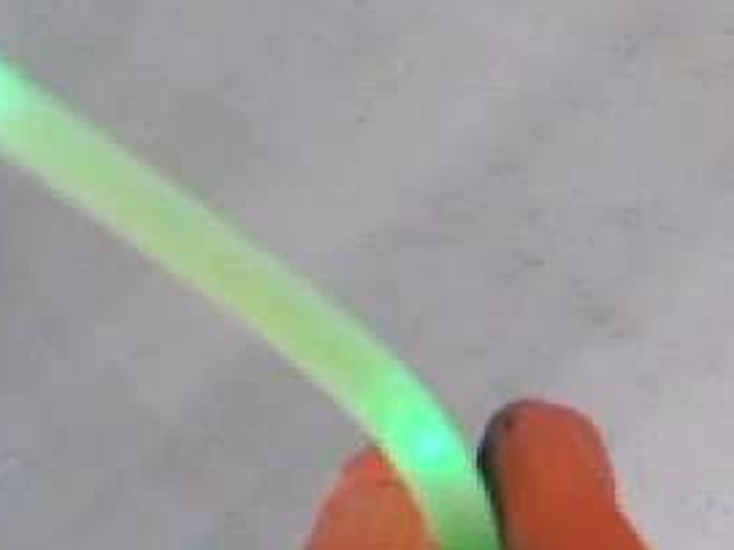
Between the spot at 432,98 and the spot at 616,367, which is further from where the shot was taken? The spot at 432,98
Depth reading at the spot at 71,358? 56.7 cm
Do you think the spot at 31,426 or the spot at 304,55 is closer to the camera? The spot at 31,426
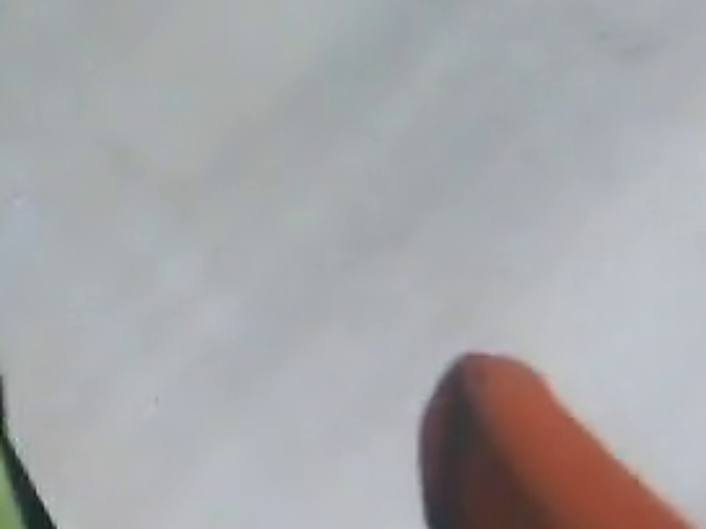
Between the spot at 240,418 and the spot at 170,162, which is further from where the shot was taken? The spot at 170,162
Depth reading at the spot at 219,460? 38.8 cm
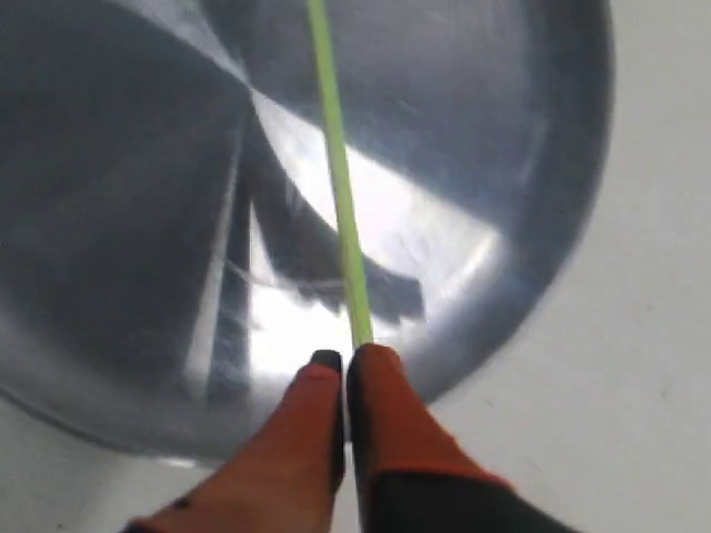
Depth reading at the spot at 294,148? 18.7 cm
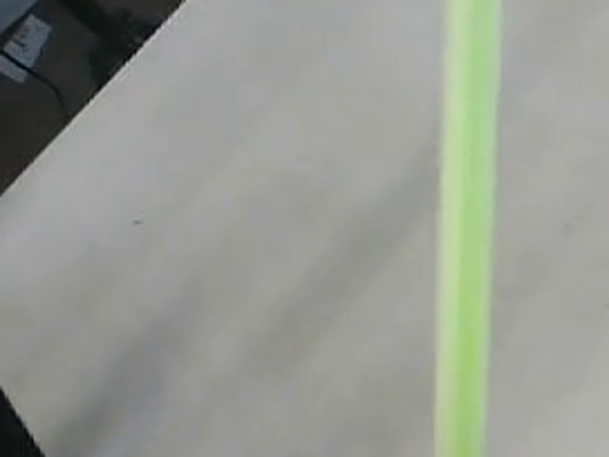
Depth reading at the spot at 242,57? 83.3 cm
